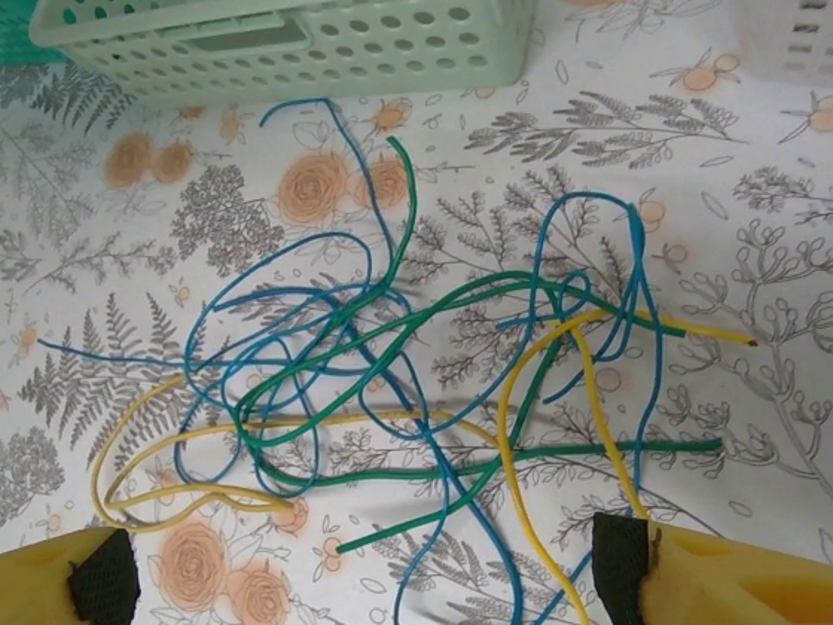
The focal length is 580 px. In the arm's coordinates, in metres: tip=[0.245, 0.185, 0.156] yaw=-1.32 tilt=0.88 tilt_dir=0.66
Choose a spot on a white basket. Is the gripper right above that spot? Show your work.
White basket: pixel (781, 11)
Where the gripper would land: (525, 541)
Offset right in the picture ≈ 0.101 m
Offset up in the picture ≈ 0.149 m
Picture right, in the arm's axes = (cos(yaw), sin(yaw)) = (cos(-1.32), sin(-1.32)) = (0.248, -0.969)
Picture up, in the arm's axes = (-sin(yaw), cos(yaw)) = (0.969, 0.248)
Move = offset right × picture right + offset up × picture up = 0.101 × (0.248, -0.969) + 0.149 × (0.969, 0.248) = (0.169, -0.061) m
Goal = tip + move = (0.245, 0.185) + (0.169, -0.061) = (0.414, 0.124) m
Distance to move = √(0.169² + (-0.061)²) = 0.180 m
Lined up (within 0.02 m)? 0.180 ≥ 0.02, so no
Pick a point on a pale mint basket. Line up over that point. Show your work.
Pale mint basket: pixel (183, 39)
Where the gripper would land: (525, 541)
Offset right in the picture ≈ -0.120 m
Offset up in the picture ≈ 0.222 m
Picture right, in the arm's axes = (cos(yaw), sin(yaw)) = (cos(-1.32), sin(-1.32)) = (0.248, -0.969)
Picture up, in the arm's axes = (-sin(yaw), cos(yaw)) = (0.969, 0.248)
Move = offset right × picture right + offset up × picture up = -0.120 × (0.248, -0.969) + 0.222 × (0.969, 0.248) = (0.185, 0.171) m
Goal = tip + move = (0.245, 0.185) + (0.185, 0.171) = (0.430, 0.356) m
Distance to move = √(0.185² + 0.171²) = 0.252 m
Lined up before moving (within 0.02 m)? 0.252 ≥ 0.02, so no
